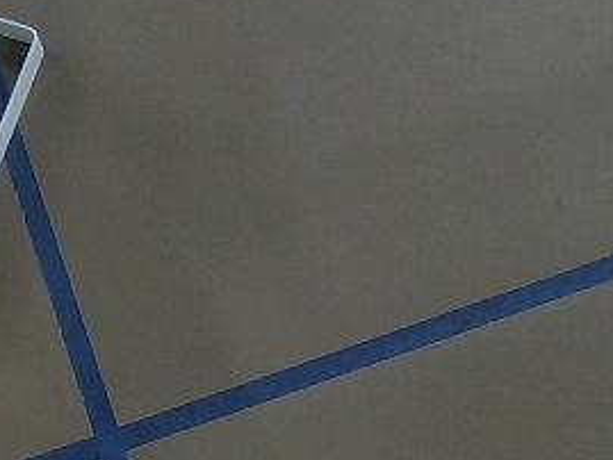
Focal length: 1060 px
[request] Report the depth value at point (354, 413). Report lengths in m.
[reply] 0.416
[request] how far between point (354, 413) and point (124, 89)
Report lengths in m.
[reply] 0.168
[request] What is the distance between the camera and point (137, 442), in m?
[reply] 0.409
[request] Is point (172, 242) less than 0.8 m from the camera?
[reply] yes
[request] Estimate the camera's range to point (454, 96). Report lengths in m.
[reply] 0.460
